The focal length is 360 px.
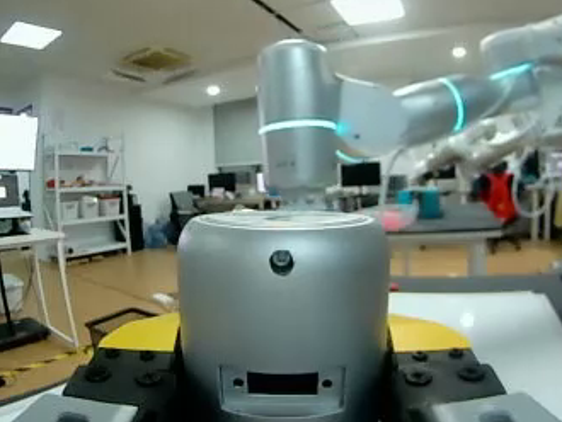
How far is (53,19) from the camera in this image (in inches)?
103.21

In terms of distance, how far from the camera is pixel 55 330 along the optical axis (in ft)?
6.574

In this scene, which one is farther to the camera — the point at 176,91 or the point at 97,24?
the point at 176,91

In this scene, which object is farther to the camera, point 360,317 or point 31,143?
point 31,143

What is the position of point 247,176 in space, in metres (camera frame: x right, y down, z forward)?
(-0.528, -0.550, 5.713)

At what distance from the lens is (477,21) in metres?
3.101

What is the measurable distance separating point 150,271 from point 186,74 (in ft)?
9.082

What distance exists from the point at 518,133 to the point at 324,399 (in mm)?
1617

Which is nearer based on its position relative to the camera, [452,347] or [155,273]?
[452,347]

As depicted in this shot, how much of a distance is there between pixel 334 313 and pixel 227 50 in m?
4.451

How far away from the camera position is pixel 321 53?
1.392 ft

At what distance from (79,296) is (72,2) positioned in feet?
8.645

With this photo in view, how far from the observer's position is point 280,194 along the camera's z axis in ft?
1.426

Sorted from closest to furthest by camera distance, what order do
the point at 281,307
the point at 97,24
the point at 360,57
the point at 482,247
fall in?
the point at 281,307
the point at 482,247
the point at 97,24
the point at 360,57

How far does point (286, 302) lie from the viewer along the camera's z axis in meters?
0.072

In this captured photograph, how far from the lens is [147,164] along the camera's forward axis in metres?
5.334

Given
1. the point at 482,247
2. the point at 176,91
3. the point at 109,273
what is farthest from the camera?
the point at 176,91

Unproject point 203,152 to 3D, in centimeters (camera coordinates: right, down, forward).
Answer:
(-134.5, -99.7, 609.2)

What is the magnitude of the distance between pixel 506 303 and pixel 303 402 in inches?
25.34

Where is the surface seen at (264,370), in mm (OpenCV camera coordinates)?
(-4, 35, 74)

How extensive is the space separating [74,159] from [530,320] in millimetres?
5262

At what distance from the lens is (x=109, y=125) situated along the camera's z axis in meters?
4.828

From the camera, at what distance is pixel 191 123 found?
19.396 feet
